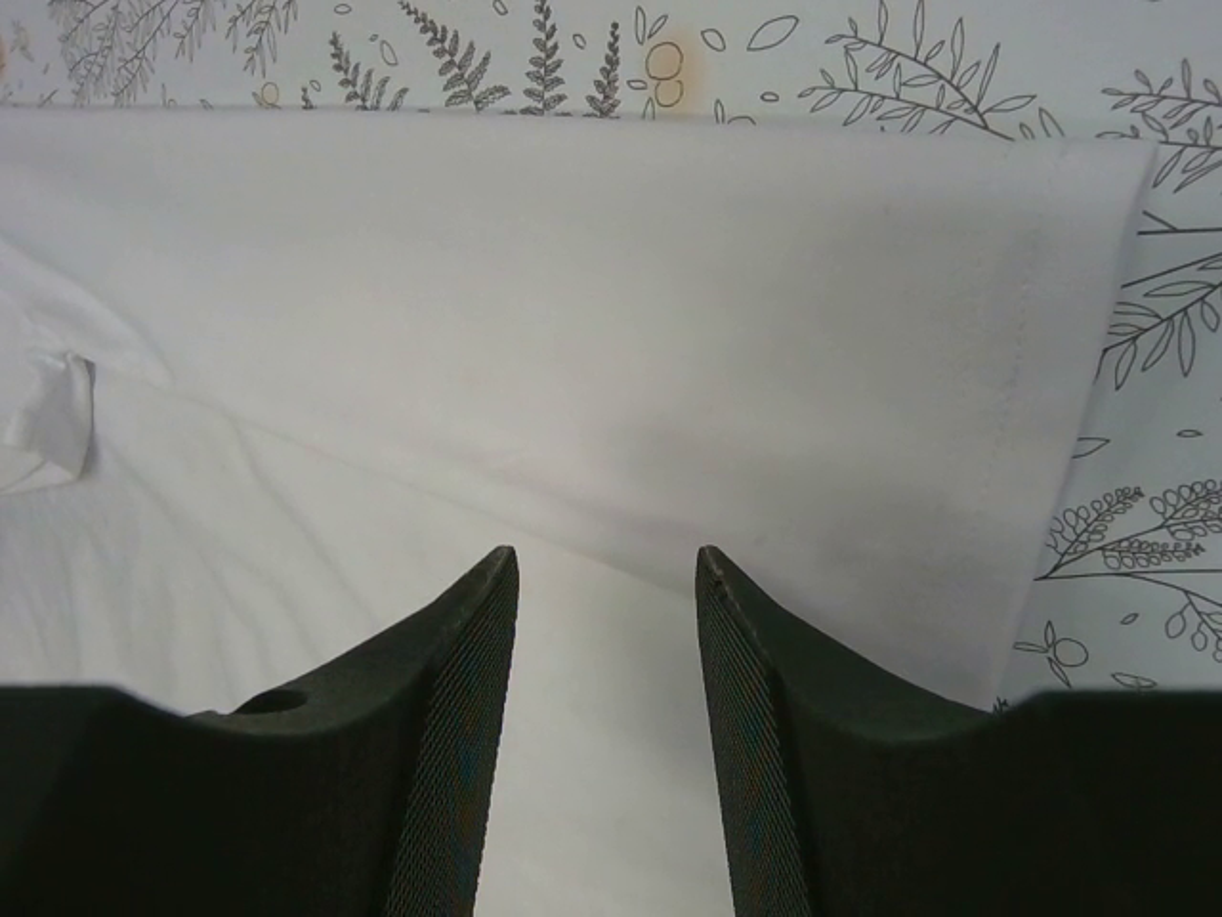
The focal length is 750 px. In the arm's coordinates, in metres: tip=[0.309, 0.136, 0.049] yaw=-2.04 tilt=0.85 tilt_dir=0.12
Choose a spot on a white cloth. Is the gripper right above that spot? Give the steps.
White cloth: at (621, 339)
Going straight down, the gripper lands at: (691, 521)
Error right in the picture ≈ -0.018 m
Error up in the picture ≈ 0.042 m
Picture right, in the arm's axes = (cos(yaw), sin(yaw)) = (cos(-2.04), sin(-2.04)) = (-0.452, -0.892)
Picture up, in the arm's axes = (-sin(yaw), cos(yaw)) = (0.892, -0.452)
Move = error right × picture right + error up × picture up = -0.018 × (-0.452, -0.892) + 0.042 × (0.892, -0.452) = (0.046, -0.003) m
Target = tip + move = (0.309, 0.136) + (0.046, -0.003) = (0.355, 0.133) m
Length of the move = √(0.046² + (-0.003)²) = 0.046 m
Lined up (within 0.02 m)? 0.046 ≥ 0.02, so no
